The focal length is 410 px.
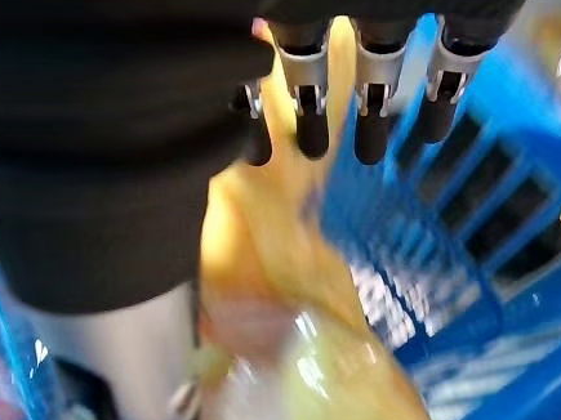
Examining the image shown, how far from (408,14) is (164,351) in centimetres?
7.8

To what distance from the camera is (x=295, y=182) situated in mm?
163

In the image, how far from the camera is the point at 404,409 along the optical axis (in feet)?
0.419

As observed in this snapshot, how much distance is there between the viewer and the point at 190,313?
8.6 centimetres

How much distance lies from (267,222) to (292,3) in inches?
3.68

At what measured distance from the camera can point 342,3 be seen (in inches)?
2.61

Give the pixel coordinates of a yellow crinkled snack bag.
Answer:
(306,361)

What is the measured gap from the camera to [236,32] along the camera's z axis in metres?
0.058

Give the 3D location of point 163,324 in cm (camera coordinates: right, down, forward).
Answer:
(-2.3, 2.2, 8.0)

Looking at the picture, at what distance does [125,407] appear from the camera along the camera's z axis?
0.085m

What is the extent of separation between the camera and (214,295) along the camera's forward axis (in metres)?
0.142

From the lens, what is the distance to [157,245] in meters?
0.068

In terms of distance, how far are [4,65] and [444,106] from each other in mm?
135

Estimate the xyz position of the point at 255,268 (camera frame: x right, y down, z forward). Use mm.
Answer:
(-9, 21, 145)

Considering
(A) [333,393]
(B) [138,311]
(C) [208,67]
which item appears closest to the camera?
(C) [208,67]

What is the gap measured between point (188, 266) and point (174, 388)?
0.031 metres

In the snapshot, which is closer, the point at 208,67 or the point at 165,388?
the point at 208,67

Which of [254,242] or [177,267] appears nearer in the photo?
[177,267]
